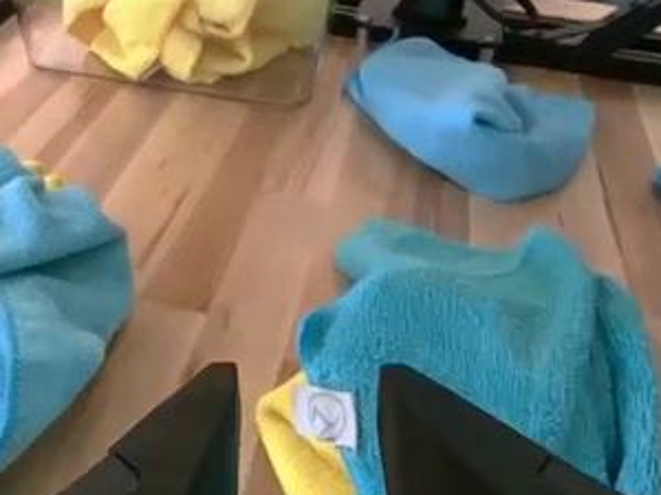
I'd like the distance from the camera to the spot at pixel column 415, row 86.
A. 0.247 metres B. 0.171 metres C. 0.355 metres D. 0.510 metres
D
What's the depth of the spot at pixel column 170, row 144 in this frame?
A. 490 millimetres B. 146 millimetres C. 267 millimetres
A
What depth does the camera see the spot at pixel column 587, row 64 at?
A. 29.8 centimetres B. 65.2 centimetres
B
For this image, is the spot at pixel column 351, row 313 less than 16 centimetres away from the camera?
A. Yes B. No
B
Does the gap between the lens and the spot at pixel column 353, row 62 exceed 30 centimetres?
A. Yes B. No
A
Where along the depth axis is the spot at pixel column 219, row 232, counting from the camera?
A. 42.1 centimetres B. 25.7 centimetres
A
